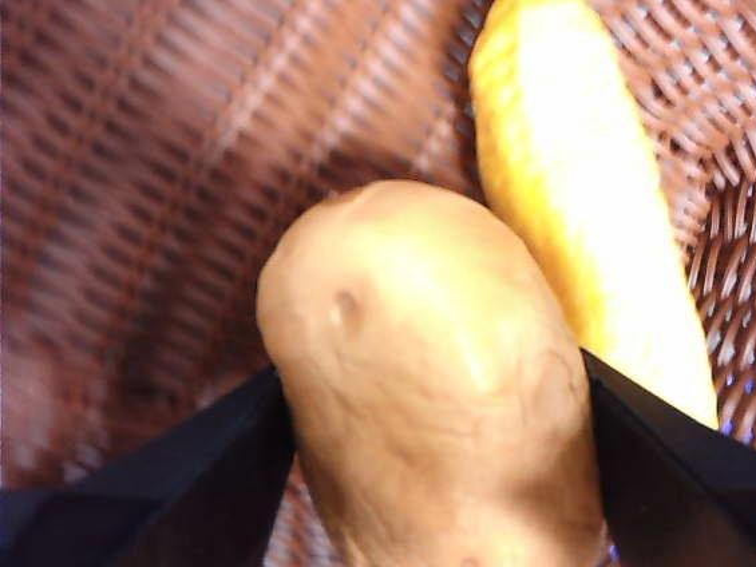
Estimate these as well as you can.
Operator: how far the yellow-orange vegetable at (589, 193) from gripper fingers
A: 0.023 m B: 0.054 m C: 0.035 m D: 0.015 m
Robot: B: 0.054 m
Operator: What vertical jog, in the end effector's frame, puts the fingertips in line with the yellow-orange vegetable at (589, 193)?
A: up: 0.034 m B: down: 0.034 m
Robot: A: up: 0.034 m
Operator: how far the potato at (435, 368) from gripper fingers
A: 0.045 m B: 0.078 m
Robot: A: 0.045 m
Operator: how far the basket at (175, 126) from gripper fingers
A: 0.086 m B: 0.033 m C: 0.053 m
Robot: A: 0.086 m
